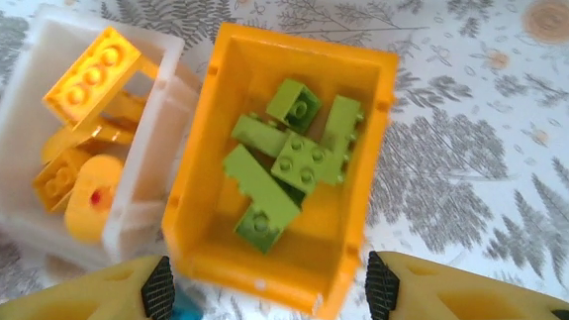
Q1. To get the tool pointing straight at the orange-yellow container @ 305,273, which way do I go and by how much? I need it in cm. Number only. Positive means right and down.
A1. (2.9, 14.5)

Q2. Sideways move to line up with the green brick @ 300,164, please. I need it in cm. Number only. Positive means right.
A2. 2.4

Q3. Give me the side offset to the green lego @ 294,105, measured from the fingertips. I need it in cm. Number only. Positive means right.
A3. 2.3

Q4. In the approach direction, what's the distance between the fingertips and the green brick @ 300,164? I need it in cm. Number only.
A4. 15.6

